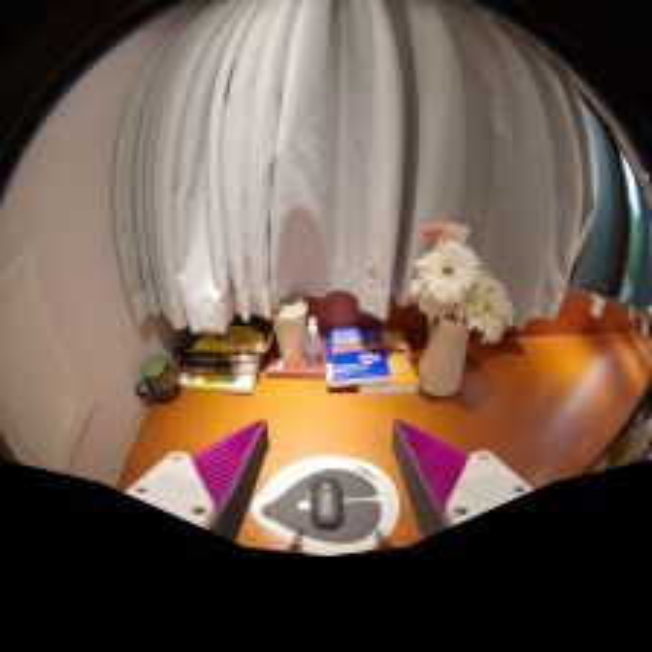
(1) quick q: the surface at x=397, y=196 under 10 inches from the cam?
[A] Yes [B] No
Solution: B
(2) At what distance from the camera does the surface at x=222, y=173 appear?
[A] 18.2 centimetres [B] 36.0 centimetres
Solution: B
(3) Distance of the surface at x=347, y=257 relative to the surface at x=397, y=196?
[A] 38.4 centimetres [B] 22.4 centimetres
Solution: B
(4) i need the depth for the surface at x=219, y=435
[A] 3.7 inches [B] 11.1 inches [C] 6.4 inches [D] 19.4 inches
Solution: D
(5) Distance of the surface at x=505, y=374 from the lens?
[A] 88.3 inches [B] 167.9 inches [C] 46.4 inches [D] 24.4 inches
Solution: D
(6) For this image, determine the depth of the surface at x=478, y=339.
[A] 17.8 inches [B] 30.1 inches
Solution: B
